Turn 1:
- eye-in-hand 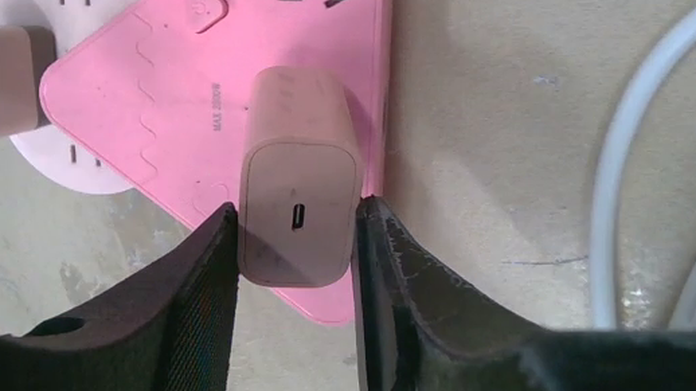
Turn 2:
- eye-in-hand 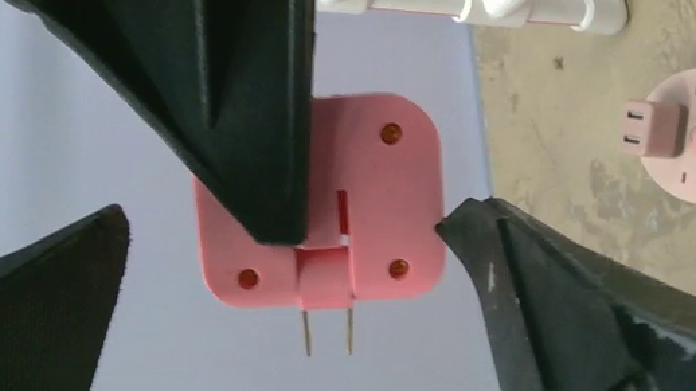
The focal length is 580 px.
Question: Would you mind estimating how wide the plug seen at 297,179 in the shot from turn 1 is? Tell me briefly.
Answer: Best guess: 2.7cm.

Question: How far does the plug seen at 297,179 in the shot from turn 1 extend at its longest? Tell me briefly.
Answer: 5.9cm, roughly.

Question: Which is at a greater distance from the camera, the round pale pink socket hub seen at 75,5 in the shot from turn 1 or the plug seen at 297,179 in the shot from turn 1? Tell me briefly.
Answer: The round pale pink socket hub sits farther back.

